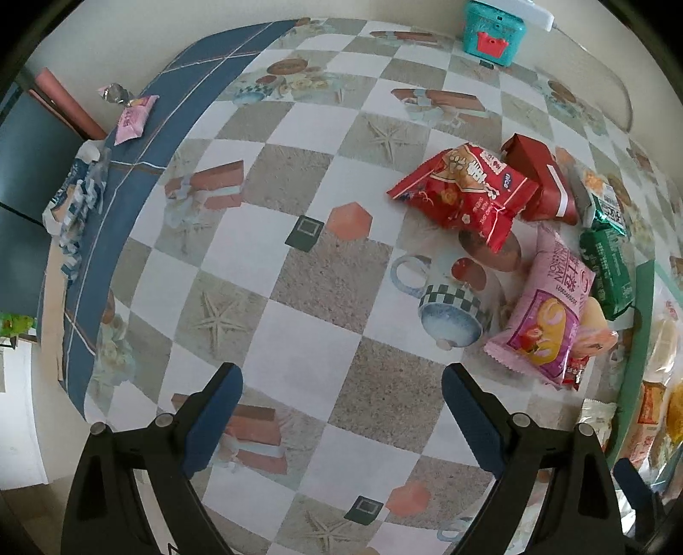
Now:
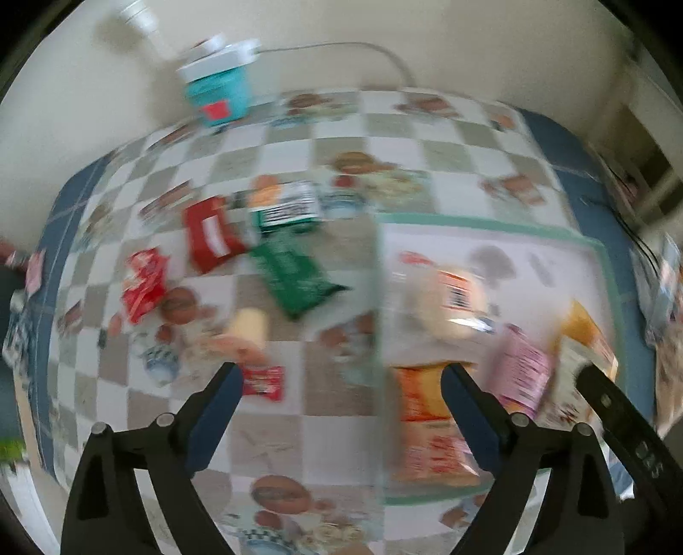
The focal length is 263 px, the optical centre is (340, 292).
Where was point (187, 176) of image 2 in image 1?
[467, 91]
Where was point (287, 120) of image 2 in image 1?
[558, 103]
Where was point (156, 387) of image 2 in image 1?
[437, 349]
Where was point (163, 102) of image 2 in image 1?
out of view
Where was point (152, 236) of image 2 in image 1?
[428, 129]
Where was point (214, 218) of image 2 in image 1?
[554, 169]
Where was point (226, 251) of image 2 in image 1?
[564, 214]
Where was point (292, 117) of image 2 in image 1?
[560, 102]
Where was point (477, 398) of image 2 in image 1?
on the gripper
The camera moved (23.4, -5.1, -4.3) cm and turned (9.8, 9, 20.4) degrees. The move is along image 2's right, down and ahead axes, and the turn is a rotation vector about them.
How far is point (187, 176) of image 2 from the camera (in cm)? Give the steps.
Match in image 1: (467, 91)
Lens distortion: too large to triangulate
Depth ≈ 28.8 cm
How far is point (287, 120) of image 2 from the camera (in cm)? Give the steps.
Match in image 1: (558, 103)
Lens distortion: too large to triangulate
Depth ≈ 31.2 cm
